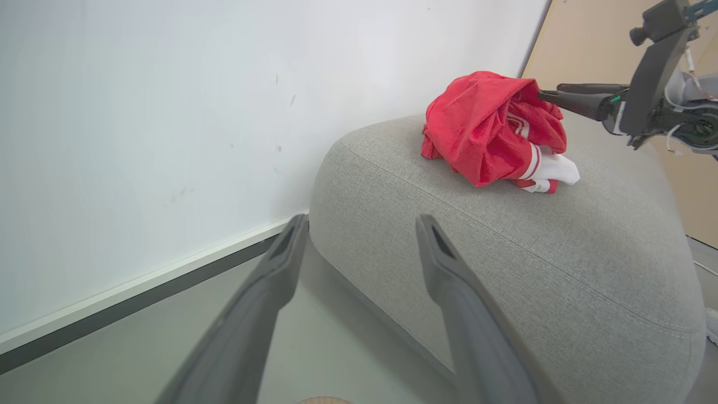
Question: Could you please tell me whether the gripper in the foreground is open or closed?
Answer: The gripper in the foreground is open.

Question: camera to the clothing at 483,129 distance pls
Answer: 31.4 centimetres

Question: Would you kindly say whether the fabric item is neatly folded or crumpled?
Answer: It is crumpled in a loose heap.

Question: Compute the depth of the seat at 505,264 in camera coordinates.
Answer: 30.5 centimetres

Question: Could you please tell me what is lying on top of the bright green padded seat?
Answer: The seat is grey, not green; a red and white cloth is on it.

